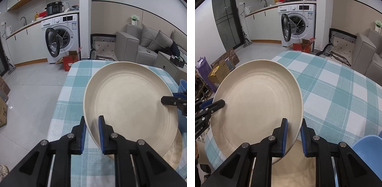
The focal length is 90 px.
Input: How far is the table @ (339, 92) from where the picture was taken, in inches? Return JSON.
Output: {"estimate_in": 11.1}
Input: How far is the spot at (325, 47) from where the picture was taken, in inches? Return JSON.
Output: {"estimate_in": 50.6}
Input: How far is the spot at (318, 70) from where the picture was taken, in inches? Return JSON.
Output: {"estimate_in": 14.2}
